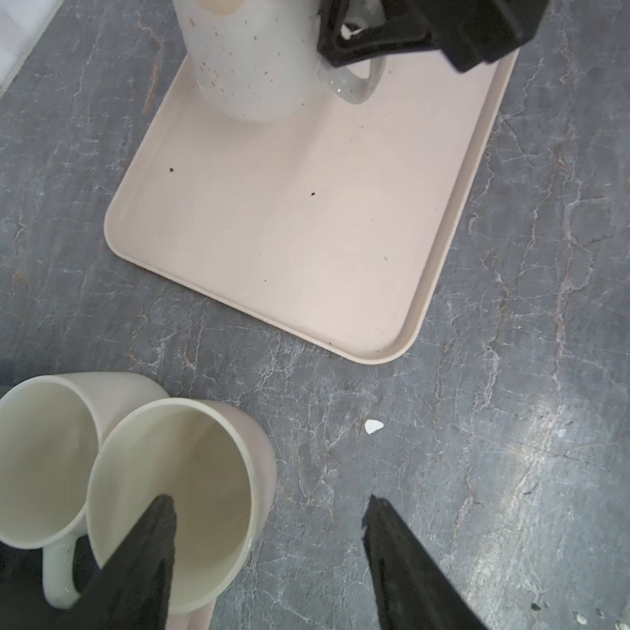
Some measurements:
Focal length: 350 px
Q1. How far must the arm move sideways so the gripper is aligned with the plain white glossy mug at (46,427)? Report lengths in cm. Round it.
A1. Left 14 cm

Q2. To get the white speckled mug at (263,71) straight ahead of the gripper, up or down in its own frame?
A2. Up

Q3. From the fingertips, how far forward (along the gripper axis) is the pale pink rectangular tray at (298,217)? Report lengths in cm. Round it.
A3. About 22 cm

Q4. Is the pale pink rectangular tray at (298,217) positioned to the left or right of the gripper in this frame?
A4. Right

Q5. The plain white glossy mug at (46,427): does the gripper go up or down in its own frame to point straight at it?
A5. Down

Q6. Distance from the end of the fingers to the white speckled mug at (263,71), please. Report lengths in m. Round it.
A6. About 0.20 m

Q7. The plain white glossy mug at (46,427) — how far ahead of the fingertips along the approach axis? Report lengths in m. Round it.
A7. About 0.11 m

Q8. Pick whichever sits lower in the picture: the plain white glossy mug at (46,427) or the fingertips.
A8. The fingertips

